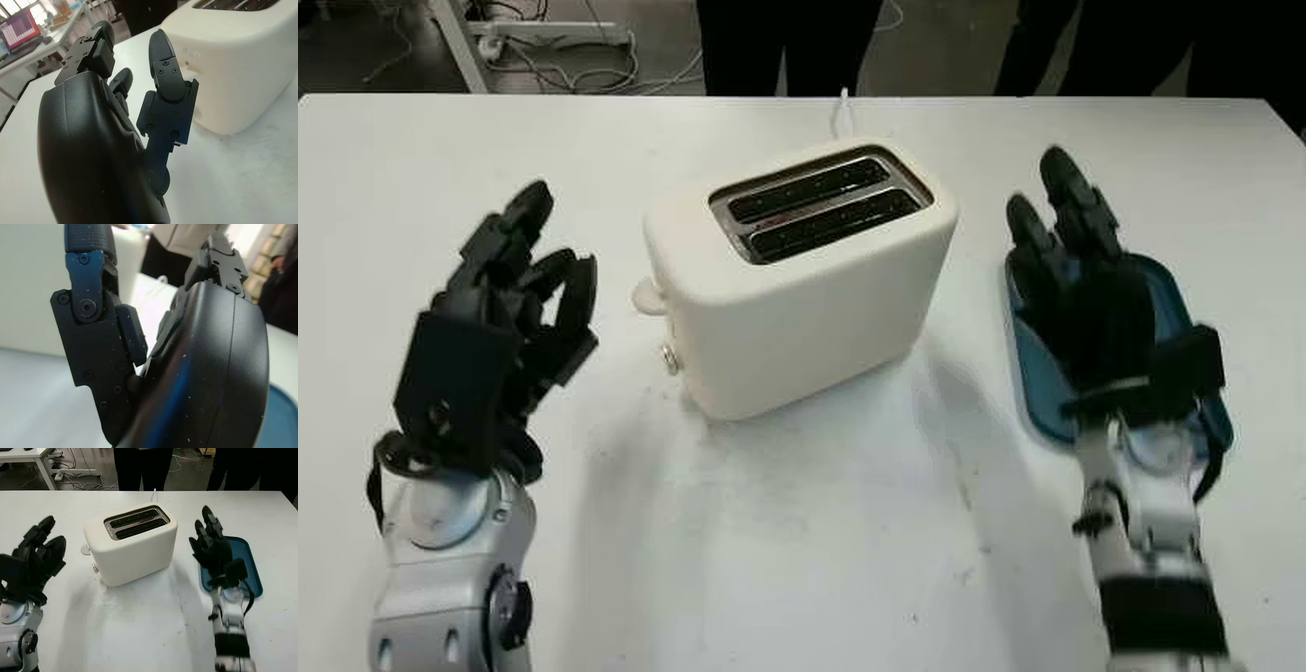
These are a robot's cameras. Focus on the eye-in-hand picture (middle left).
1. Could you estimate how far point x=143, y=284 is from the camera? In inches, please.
22.3 inches, roughly.
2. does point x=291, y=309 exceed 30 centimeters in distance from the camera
Yes.
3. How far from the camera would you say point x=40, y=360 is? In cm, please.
23.1 centimeters, roughly.
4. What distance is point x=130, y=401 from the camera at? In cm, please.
7.5 centimeters or so.
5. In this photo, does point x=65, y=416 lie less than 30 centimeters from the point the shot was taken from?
Yes.
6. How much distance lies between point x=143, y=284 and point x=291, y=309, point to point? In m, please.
Best guess: 0.582 meters.
